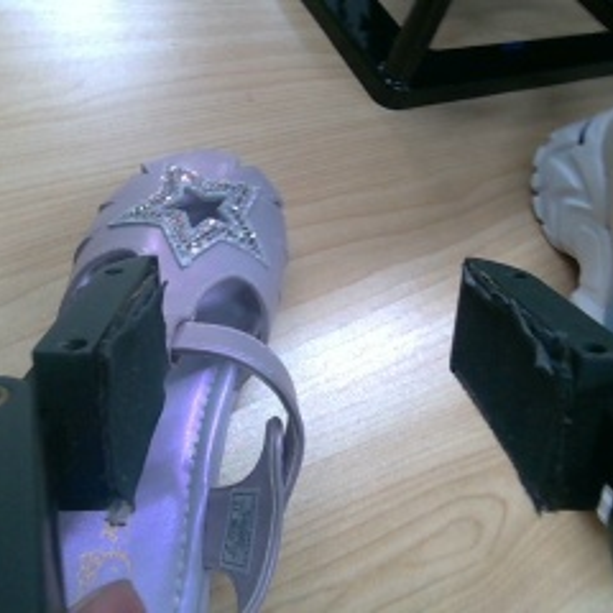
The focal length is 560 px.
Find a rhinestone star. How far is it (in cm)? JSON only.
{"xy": [197, 208], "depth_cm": 16.8}
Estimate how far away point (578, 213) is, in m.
0.249
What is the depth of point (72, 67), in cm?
25.4
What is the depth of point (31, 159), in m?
0.223
